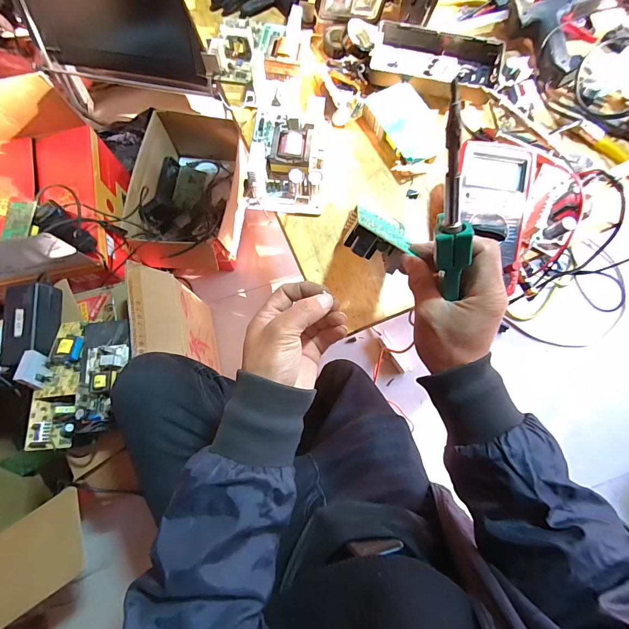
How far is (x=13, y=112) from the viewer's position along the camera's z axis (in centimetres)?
75.1

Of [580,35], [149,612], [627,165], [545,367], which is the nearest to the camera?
[149,612]

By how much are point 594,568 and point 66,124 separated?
1.160m

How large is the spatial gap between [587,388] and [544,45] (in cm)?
85.6

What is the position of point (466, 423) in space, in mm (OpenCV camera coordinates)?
(138, 99, 307)

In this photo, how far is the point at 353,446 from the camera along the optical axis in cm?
55.2

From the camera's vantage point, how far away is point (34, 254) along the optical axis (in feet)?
2.174

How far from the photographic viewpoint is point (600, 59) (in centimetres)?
51.9

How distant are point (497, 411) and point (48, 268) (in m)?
0.818

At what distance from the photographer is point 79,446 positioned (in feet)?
1.955

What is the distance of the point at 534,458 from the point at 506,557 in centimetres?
10.3

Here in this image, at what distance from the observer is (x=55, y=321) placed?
65.5 cm

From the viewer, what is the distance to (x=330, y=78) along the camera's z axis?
1.623ft

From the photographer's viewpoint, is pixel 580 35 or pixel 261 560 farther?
pixel 580 35

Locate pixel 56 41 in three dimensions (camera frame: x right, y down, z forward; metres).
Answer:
(-0.667, -0.708, 0.875)

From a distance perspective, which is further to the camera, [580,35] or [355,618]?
[580,35]

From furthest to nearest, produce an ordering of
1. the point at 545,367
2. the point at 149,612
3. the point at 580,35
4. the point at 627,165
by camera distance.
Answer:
the point at 545,367 → the point at 580,35 → the point at 627,165 → the point at 149,612

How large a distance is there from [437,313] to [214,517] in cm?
24.8

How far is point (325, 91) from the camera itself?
1.588 ft

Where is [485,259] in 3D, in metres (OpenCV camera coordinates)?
(0.141, -0.045, 0.279)

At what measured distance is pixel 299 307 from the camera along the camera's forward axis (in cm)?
30.3

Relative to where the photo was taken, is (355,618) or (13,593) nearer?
(355,618)

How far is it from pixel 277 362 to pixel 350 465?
325 mm
